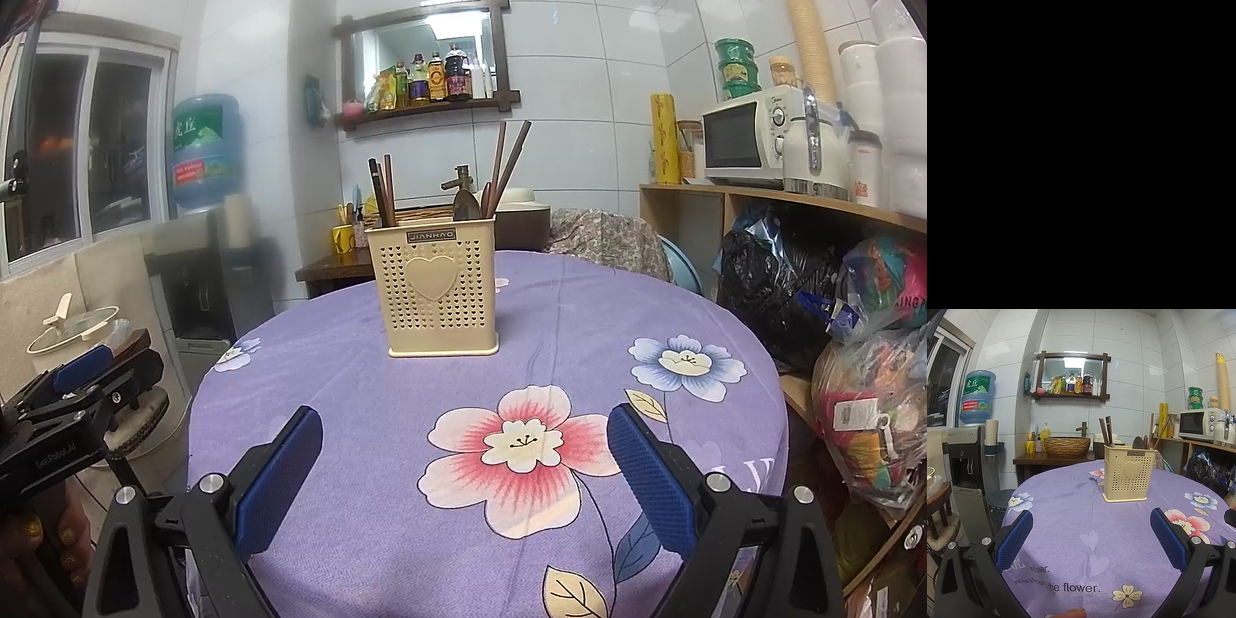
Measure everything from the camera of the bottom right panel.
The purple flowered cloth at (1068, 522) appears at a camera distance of 29.7 centimeters.
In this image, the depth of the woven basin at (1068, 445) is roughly 102.5 centimeters.
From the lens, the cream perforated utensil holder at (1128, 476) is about 38.2 centimeters away.
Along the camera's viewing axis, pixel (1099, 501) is 40.4 centimeters out.
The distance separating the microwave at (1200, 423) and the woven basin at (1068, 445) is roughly 103.9 centimeters.
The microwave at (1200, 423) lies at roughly 81.1 centimeters from the camera.
